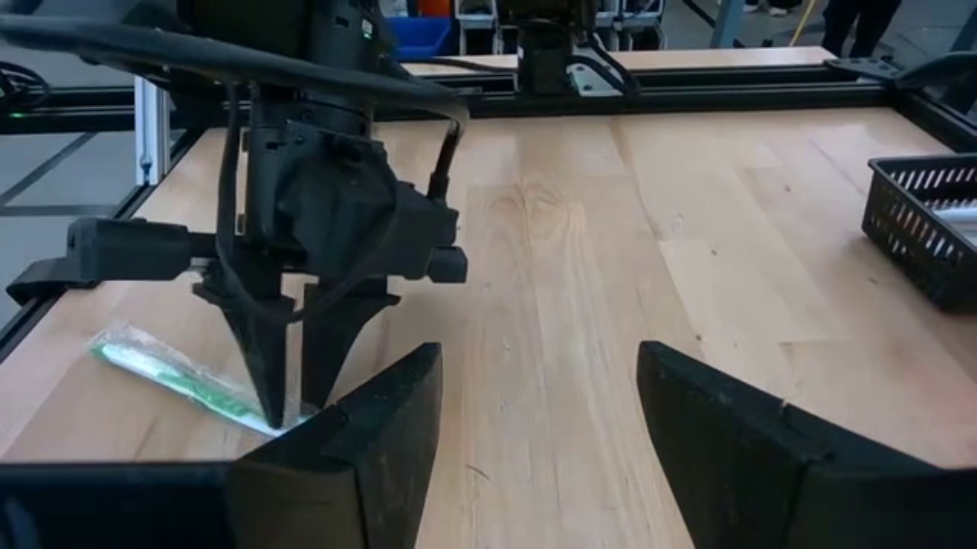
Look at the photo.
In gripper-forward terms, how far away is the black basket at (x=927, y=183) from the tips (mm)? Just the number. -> 251
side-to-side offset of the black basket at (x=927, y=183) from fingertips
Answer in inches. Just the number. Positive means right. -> 11.7
